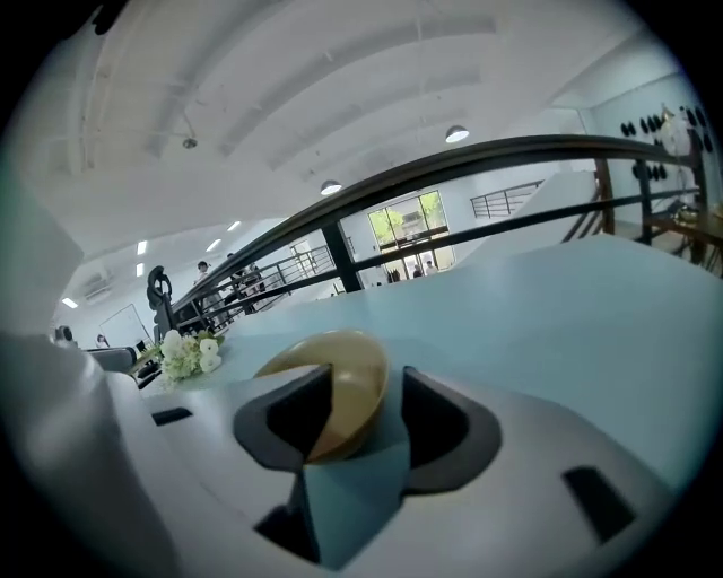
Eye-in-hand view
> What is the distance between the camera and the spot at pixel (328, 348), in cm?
13.0cm
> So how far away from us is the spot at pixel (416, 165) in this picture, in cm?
37.3cm
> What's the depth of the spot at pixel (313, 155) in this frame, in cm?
368.2cm
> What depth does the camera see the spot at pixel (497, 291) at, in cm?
19.9cm
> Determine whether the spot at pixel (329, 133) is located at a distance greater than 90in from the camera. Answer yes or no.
yes
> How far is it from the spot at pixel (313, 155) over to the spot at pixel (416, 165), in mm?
4724mm
